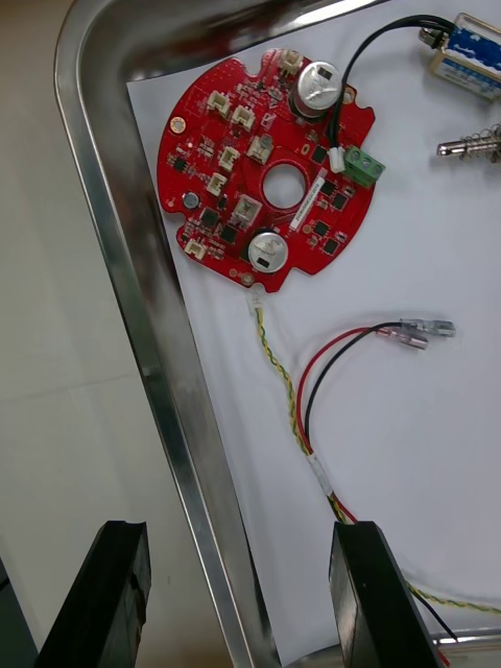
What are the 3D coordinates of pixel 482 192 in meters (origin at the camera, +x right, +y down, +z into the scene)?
(0.100, -0.059, 0.170)

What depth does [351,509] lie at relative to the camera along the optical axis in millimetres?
207

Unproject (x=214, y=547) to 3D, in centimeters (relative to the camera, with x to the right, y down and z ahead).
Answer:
(-1.3, 9.9, 19.0)

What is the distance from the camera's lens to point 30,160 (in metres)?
0.190

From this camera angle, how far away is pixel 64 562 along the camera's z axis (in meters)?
0.237

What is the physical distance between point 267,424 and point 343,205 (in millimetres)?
107

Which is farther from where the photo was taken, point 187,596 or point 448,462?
point 187,596

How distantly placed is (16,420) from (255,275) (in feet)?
0.499

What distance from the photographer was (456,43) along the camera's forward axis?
14.8 cm

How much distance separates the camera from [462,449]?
19.4cm

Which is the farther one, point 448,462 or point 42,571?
point 42,571

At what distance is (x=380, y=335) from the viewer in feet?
0.613

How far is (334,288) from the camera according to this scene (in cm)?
18.5

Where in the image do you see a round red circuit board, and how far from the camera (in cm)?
[266,183], 17.5 cm

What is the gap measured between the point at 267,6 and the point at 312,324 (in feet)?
0.428

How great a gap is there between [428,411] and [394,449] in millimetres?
24

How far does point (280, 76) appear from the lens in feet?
0.524
